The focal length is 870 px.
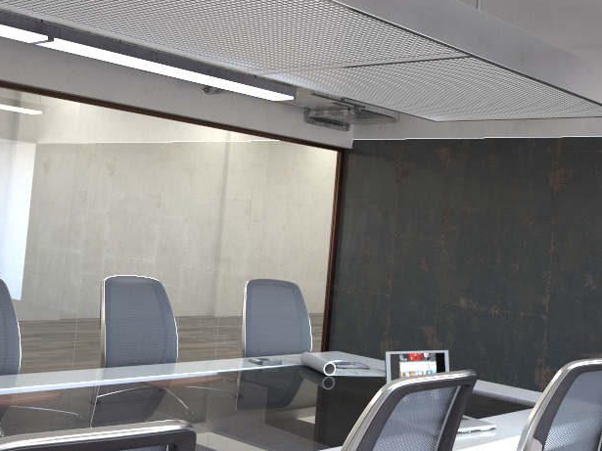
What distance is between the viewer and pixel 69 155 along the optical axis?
7.20 meters

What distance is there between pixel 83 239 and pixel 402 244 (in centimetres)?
331

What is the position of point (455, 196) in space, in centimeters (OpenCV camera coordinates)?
(154, -29, 858)

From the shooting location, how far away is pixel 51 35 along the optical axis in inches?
195

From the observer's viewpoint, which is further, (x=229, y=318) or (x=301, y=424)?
(x=229, y=318)

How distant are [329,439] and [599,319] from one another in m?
4.97

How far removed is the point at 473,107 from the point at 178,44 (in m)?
1.93

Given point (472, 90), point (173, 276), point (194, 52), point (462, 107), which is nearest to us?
point (194, 52)

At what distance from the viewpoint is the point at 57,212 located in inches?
282

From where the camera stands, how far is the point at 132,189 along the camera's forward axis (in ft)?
25.1

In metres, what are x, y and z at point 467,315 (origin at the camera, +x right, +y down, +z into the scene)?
(1.62, 0.87, 8.40)

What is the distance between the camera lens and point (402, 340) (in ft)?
29.3

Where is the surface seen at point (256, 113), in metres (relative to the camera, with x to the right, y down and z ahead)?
(-0.43, -1.10, 8.50)

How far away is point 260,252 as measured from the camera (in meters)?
8.82

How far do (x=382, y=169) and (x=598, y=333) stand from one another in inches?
114

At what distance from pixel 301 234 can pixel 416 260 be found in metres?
1.26

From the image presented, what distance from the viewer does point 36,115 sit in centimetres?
697

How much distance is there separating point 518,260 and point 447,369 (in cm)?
453

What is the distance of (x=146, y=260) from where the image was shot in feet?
25.6

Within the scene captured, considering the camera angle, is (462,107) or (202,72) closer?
(462,107)

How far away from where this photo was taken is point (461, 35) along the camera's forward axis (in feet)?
11.6

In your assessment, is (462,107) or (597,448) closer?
(597,448)

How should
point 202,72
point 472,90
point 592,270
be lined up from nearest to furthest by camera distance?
point 472,90
point 202,72
point 592,270
